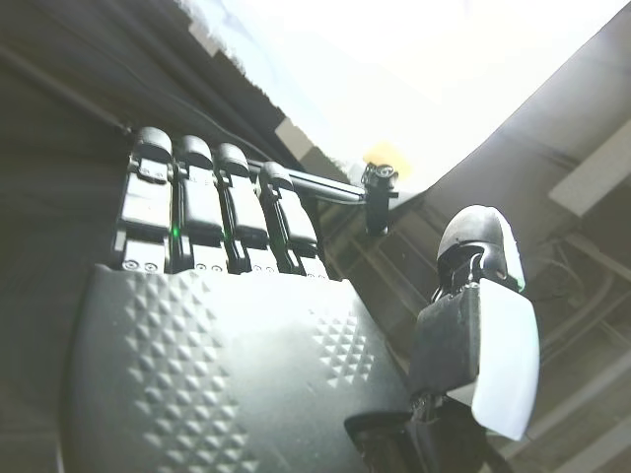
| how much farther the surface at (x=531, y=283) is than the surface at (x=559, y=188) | 0.35 m. |
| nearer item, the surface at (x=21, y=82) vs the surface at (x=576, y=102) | The surface at (x=21, y=82). |
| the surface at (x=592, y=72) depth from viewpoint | 2.14 m. |
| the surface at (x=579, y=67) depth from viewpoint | 2.21 m. |
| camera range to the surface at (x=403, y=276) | 2.56 m. |
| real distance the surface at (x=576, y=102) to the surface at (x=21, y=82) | 2.82 m. |
